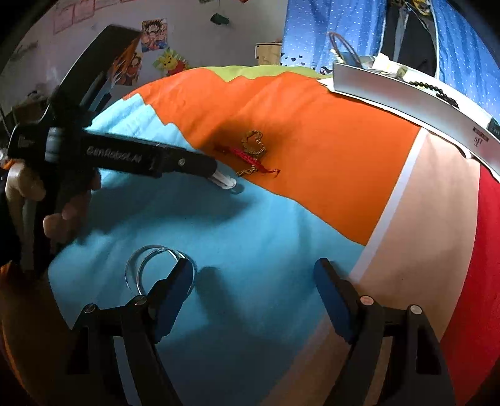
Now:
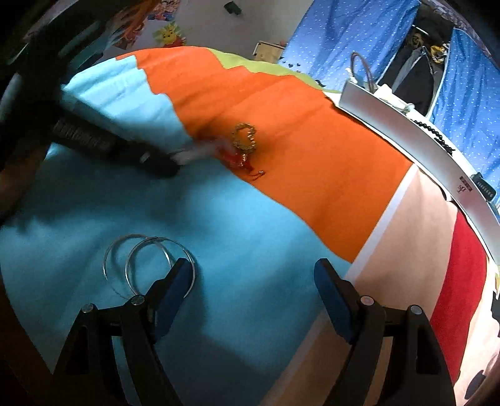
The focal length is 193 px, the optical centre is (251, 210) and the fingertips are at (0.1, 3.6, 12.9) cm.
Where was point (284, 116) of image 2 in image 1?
[286, 113]
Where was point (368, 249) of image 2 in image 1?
[381, 229]
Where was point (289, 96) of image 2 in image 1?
[288, 93]
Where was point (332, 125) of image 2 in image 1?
[332, 110]
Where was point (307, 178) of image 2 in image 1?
[315, 169]
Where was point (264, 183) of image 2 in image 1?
[275, 182]
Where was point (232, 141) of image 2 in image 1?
[242, 150]
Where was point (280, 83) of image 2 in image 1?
[278, 83]
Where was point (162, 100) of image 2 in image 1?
[173, 128]
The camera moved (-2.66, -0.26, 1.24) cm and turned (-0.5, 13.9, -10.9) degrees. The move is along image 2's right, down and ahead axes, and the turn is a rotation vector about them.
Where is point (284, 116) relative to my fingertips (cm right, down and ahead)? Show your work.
In image 1: (286, 113)
Lens distortion: large, but it mostly cancels out here
Corrected for the turn = (286, 113) rotated by (0.5, -13.9, 10.9) degrees = (257, 117)
Disparity in x = 257 - 284 = -27 px
Pixels from centre = 257 - 251 = 6 px
Depth = (focal length * move right - pixels from centre * move ahead) / disparity = (193 * (-2.66) - 6 * 1.24) / (-27) = (-513.38 - 7.44) / (-27) = -520.82 / (-27) = 19.3 cm
Right of the camera: about 3.7 cm
Down from the camera: about -10.5 cm
From the fingertips = (right, down, depth) - fingertips = (3.7, -10.5, 19.3) - (0.1, 3.6, 12.9) = (3.6, -14.1, 6.4) cm
Would the fingertips close on that exact spot? no
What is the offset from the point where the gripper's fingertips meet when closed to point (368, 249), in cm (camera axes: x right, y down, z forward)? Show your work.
In image 1: (381, 229)
Lens distortion: large, but it mostly cancels out here
Corrected for the turn = (381, 229) rotated by (0.5, -13.9, 10.9) degrees = (317, 243)
Disparity in x = 317 - 368 = -51 px
Pixels from centre = 317 - 251 = 66 px
Depth = (focal length * move right - pixels from centre * move ahead) / disparity = (193 * (-2.66) - 66 * 1.24) / (-51) = (-513.38 - 81.84) / (-51) = -595.22 / (-51) = 11.7 cm
Right of the camera: about 8.4 cm
Down from the camera: about 2.8 cm
From the fingertips = (right, down, depth) - fingertips = (8.4, 2.8, 11.7) - (0.1, 3.6, 12.9) = (8.3, -0.8, -1.2) cm
Would the fingertips close on that exact spot? no
